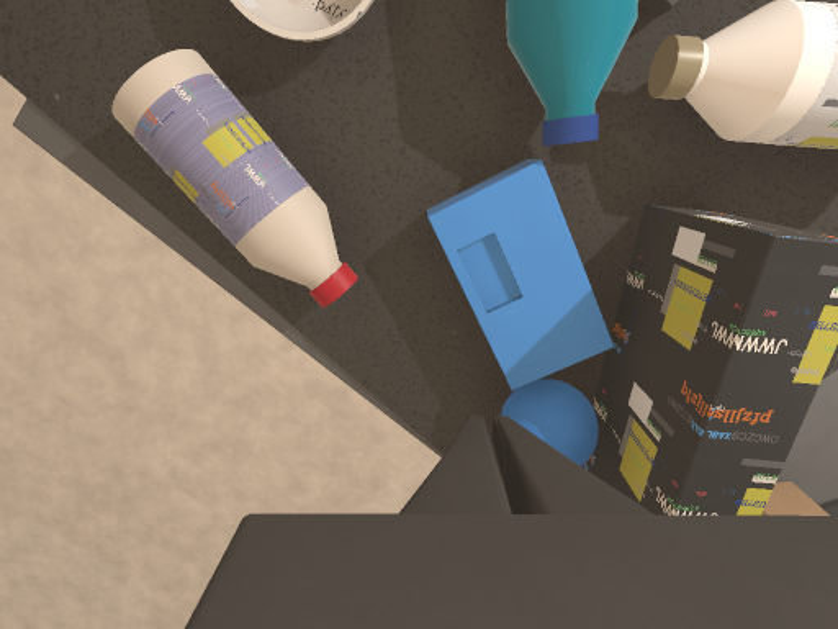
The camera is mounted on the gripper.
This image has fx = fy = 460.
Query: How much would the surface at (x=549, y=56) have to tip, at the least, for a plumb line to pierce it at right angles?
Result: 48°
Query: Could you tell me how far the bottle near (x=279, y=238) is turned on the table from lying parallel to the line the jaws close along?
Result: 52°
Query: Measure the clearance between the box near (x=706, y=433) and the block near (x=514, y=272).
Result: 0.012 m
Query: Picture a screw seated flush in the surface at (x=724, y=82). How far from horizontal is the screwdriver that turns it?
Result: 49°
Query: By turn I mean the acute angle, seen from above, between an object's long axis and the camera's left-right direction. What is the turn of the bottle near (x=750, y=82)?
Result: 4°
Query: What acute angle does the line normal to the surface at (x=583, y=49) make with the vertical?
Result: 29°
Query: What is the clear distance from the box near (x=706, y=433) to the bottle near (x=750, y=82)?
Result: 0.041 m
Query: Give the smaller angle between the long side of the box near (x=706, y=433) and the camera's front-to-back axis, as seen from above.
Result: 6°
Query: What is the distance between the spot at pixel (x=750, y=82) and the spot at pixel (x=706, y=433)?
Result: 0.176 m
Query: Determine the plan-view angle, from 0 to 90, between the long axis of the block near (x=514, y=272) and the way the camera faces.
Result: 27°
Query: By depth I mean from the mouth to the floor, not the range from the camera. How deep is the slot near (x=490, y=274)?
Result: 0.006 m
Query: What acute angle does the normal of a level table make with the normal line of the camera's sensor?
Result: 20°
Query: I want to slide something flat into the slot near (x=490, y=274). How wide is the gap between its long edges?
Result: 0.025 m
